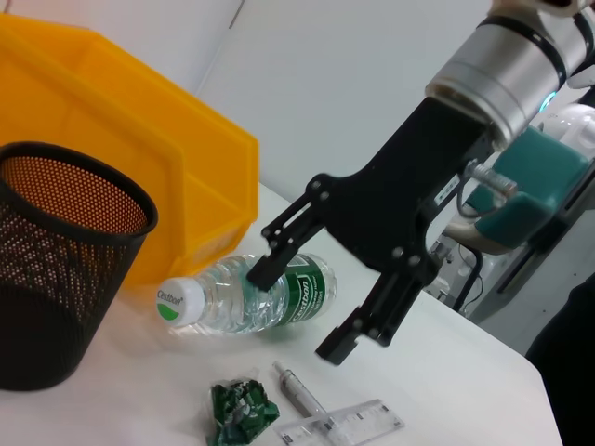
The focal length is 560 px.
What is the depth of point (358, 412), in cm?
43.5
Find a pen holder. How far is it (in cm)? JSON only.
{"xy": [56, 260], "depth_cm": 26.1}
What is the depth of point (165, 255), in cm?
38.2
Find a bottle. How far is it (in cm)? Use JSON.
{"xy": [251, 295], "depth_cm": 41.4}
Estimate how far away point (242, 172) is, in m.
0.49
